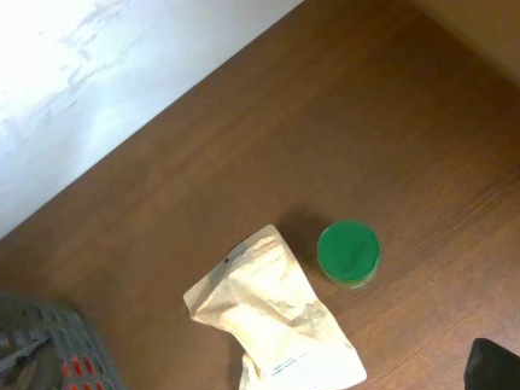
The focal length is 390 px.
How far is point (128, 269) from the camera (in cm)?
56.1
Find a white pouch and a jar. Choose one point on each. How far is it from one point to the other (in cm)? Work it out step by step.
White pouch: at (276, 326), depth ≈ 44.9 cm
Jar: at (349, 252), depth ≈ 41.4 cm
Offset across the image ≈ 11.6 cm
Depth offset = 44.9 - 41.4 = 3.5 cm
Distance = sqrt(offset across the image^2 + depth offset^2) = sqrt(11.6^2 + 3.5^2) = 12.1 cm
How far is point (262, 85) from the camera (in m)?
0.596
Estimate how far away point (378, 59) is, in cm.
56.4
